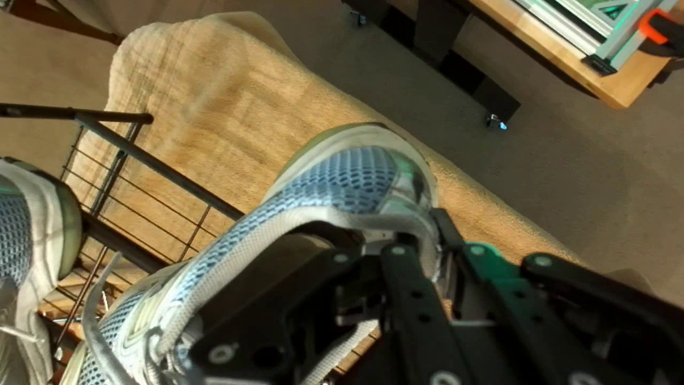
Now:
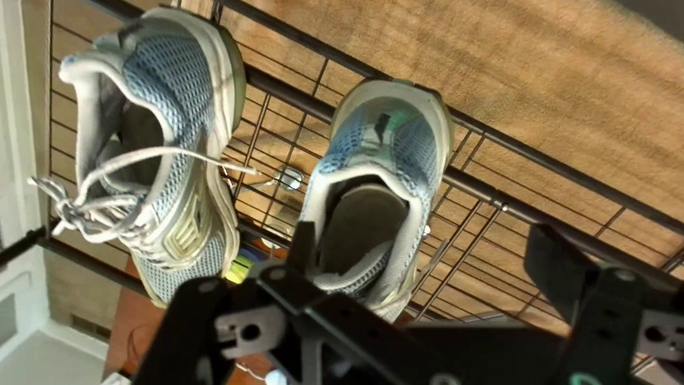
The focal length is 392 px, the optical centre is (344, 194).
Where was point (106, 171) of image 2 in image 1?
out of view
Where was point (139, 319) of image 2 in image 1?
out of view
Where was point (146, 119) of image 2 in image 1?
out of view
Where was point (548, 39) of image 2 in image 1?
hidden
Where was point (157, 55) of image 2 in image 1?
out of view
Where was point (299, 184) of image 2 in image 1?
hidden
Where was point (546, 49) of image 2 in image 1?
hidden
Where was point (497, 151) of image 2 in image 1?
hidden
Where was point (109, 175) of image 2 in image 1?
out of view
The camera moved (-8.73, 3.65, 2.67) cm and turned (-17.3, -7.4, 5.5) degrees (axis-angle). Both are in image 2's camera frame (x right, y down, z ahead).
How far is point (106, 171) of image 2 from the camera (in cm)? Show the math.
In image 1: out of view, so can't triangulate
Estimated depth ≈ 22.8 cm
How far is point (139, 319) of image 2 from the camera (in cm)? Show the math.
In image 1: out of view, so can't triangulate
Estimated depth ≈ 97.4 cm
